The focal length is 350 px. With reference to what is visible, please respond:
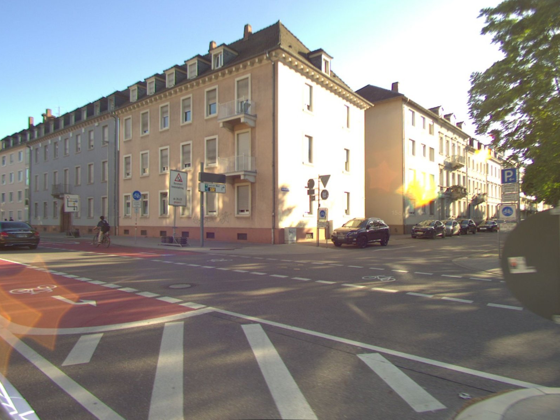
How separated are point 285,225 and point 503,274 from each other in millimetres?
12675

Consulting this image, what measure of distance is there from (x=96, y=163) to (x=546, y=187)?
37.9 metres

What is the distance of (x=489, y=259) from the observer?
1348 cm

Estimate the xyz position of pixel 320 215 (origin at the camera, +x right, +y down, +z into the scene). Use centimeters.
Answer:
(279, 37, 2441)

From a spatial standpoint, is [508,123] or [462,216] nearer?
[508,123]

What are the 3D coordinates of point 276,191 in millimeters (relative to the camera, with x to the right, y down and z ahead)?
(-215, -1054, 20723)

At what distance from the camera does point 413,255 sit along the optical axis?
1574 centimetres

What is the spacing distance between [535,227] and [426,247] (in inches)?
752

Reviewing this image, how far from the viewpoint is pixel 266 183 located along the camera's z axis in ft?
69.5

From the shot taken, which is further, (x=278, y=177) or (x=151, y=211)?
(x=151, y=211)

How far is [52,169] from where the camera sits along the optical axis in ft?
134

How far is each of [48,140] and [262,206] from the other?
113 feet

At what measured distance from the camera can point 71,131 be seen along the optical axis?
37.7m

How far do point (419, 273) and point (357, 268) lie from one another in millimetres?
1710

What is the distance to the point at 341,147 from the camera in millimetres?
27198

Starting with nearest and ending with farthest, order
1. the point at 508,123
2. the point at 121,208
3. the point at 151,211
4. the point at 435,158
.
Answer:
the point at 508,123 < the point at 151,211 < the point at 121,208 < the point at 435,158

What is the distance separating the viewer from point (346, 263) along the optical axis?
1199cm

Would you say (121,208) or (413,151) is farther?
(413,151)

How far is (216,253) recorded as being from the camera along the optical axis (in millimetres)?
15803

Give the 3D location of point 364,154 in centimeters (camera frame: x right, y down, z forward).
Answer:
(733, -471, 3054)

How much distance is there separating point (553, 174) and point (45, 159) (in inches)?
2081

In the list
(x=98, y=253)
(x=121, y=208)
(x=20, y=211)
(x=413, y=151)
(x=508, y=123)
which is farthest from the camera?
(x=20, y=211)

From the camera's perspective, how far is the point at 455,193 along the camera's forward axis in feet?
146
